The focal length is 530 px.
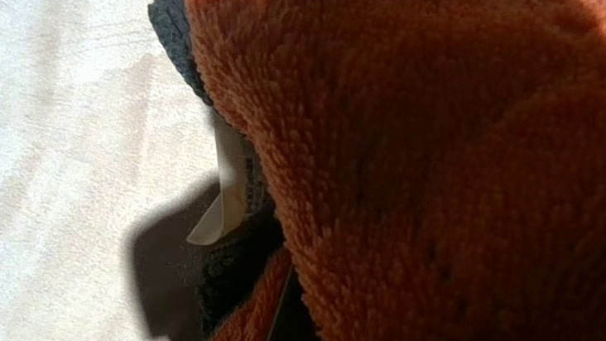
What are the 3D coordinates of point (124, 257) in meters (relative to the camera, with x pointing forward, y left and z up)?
(0.137, 0.044, -0.022)

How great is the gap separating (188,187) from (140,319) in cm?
3.7

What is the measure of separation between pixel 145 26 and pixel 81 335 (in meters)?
0.079

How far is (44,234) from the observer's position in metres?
0.138

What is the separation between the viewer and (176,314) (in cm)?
14.1

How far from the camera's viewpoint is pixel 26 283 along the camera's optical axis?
0.460ft

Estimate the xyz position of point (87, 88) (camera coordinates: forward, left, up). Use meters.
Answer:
(0.130, 0.050, 0.019)

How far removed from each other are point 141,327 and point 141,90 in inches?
2.36

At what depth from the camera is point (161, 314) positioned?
0.139 metres

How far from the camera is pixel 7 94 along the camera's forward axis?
0.132 meters

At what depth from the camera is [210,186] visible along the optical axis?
0.133 m

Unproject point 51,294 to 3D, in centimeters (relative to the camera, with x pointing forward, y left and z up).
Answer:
(14.0, 6.3, -3.1)

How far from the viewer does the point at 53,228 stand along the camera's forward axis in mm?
137

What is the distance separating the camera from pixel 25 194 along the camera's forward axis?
0.136 metres

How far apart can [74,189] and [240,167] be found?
0.132ft

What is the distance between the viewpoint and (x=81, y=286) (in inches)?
5.48

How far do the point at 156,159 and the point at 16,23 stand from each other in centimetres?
4.3
